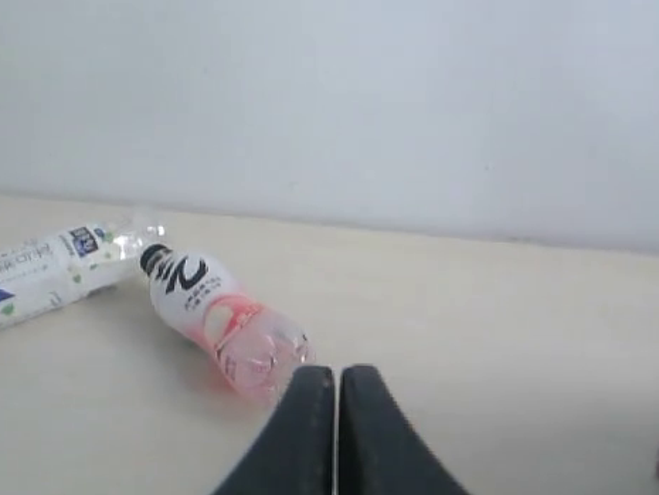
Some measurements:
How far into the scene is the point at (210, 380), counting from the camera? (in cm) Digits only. 57.1
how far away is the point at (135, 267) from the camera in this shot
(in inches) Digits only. 26.0
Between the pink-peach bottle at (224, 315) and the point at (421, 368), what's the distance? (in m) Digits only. 0.173
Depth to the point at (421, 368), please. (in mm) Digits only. 593
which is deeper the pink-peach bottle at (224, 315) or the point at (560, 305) point at (560, 305)
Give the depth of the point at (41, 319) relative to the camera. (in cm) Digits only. 62.8
